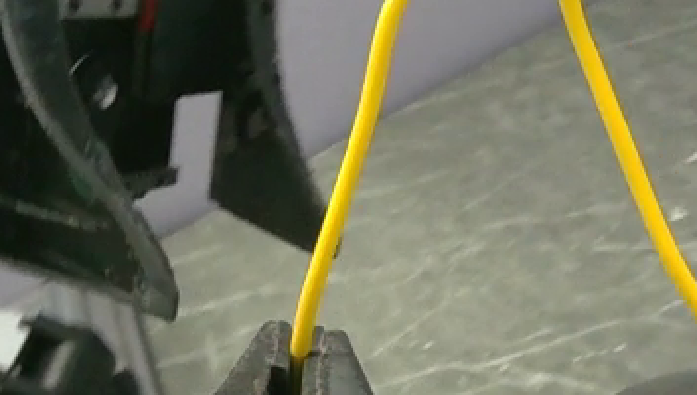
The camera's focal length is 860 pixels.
> Determine whether the point at (532,52) is located at a distance greater than 2 metres from the camera.
no
> Tell me whether the point at (364,295) is closer to the camera than the point at (589,12).
yes
> Depth to the point at (502,392), please. Round it.
roughly 0.61 metres
> How far are the point at (364,295) and the point at (356,237) from each other? Round it.
roughly 0.08 metres
> How far away from the viewer does the point at (644,127) sit? Round it.
roughly 0.77 metres
> Tell me the distance from the viewpoint to the point at (186,18). Round it.
roughly 0.36 metres
> Let me know the depth of the point at (356,237). Round it.
roughly 0.79 metres
> The point at (644,127) is how far from the point at (502,392)? Round it.
roughly 0.30 metres
